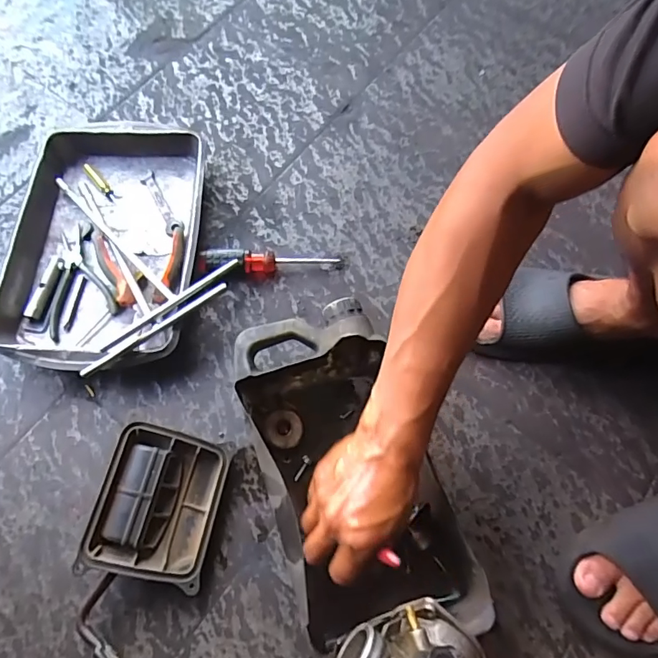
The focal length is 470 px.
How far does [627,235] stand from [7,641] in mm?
673

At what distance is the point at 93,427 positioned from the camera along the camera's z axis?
1.809ft

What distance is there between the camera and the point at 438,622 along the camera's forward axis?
12.04 inches

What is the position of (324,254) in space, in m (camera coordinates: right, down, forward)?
(-0.009, -0.102, 0.630)

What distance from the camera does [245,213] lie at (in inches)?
25.34

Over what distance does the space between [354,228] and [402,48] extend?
0.333 metres

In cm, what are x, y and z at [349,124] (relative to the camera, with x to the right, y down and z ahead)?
(2.9, -31.0, 69.2)

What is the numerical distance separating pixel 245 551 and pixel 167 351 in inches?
9.36

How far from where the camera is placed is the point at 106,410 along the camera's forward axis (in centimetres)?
55.8

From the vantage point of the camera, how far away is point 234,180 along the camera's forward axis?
660 millimetres

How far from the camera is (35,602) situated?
493 millimetres

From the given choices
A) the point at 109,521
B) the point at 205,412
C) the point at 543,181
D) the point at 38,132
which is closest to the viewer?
the point at 543,181

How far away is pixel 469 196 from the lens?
0.350 m

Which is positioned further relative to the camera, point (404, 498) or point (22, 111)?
point (22, 111)

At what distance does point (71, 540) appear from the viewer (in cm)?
51.4

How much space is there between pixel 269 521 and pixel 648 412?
45.4cm

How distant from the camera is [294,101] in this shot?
0.701 m

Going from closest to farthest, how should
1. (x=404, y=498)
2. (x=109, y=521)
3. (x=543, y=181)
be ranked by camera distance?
(x=543, y=181) → (x=404, y=498) → (x=109, y=521)

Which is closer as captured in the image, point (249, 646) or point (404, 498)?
point (404, 498)

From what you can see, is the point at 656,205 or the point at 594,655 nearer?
the point at 656,205

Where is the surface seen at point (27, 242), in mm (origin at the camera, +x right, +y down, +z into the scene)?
(-405, -117, 585)

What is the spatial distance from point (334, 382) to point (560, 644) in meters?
0.340

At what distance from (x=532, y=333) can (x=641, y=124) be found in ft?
1.093
